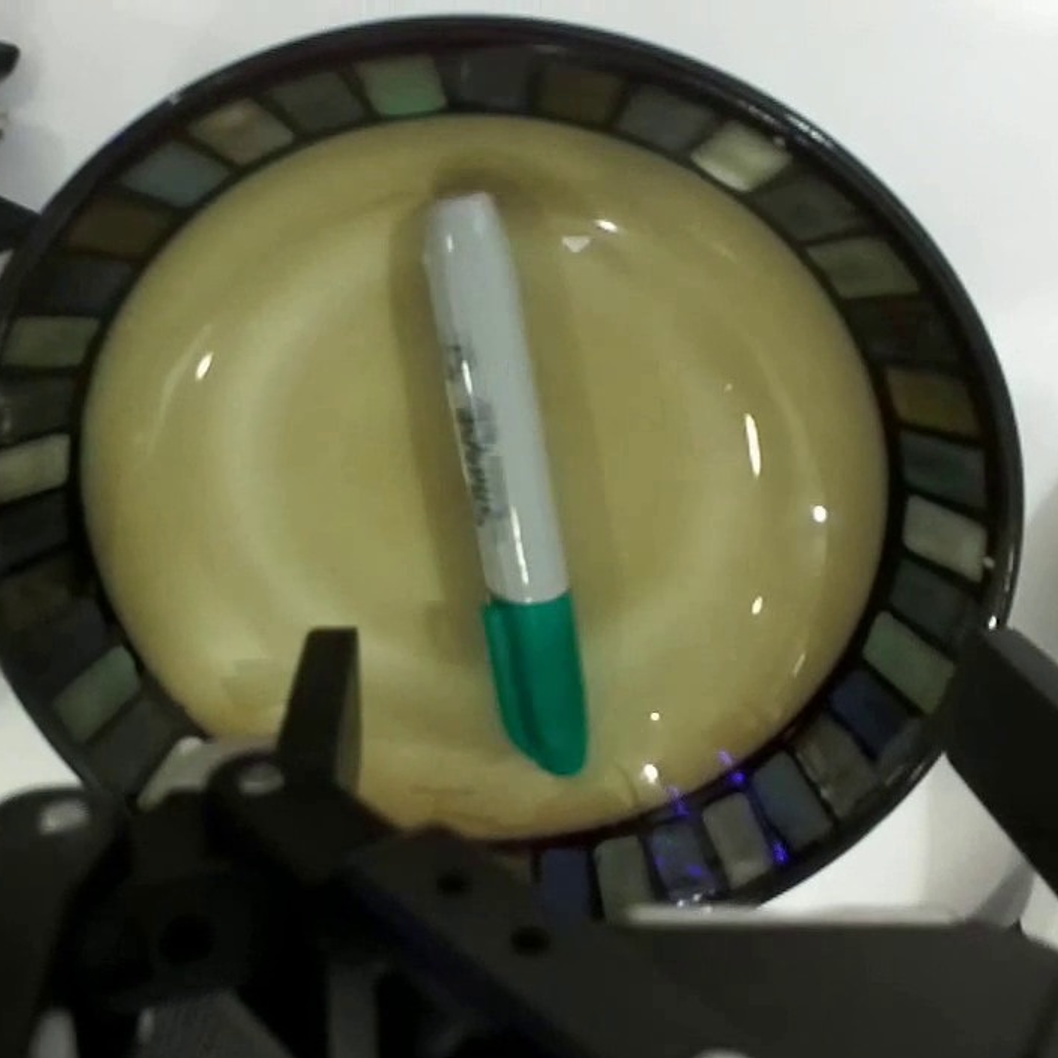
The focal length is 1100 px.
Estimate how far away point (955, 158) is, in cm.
21.9
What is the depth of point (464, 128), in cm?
19.9
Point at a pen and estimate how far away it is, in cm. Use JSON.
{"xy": [467, 249], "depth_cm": 21.8}
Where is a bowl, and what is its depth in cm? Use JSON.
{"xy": [213, 477], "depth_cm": 24.9}
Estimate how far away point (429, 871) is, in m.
0.093
